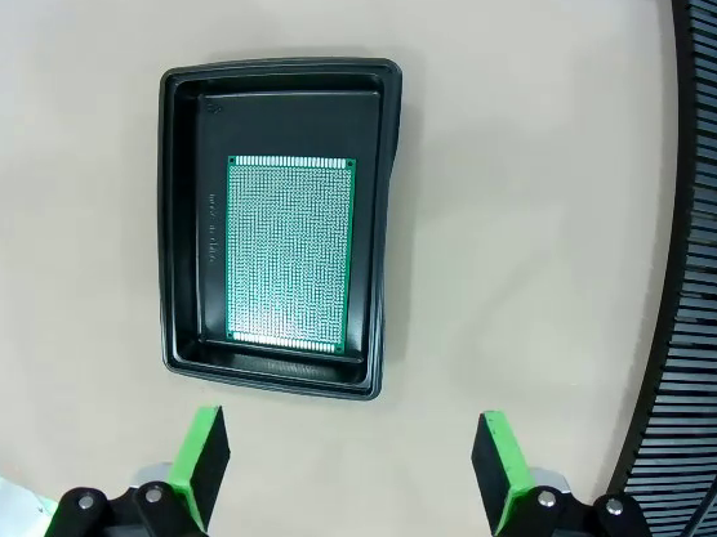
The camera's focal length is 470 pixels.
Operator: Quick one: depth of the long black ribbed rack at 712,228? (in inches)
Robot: The depth is 9in.
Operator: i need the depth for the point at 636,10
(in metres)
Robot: 0.22m or so.
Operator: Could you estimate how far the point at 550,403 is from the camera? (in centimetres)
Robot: I'd say 27cm.
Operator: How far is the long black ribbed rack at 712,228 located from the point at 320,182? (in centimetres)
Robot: Estimated: 24cm.
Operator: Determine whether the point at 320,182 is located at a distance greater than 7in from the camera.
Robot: Yep
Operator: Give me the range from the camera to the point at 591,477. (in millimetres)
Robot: That's 279mm.
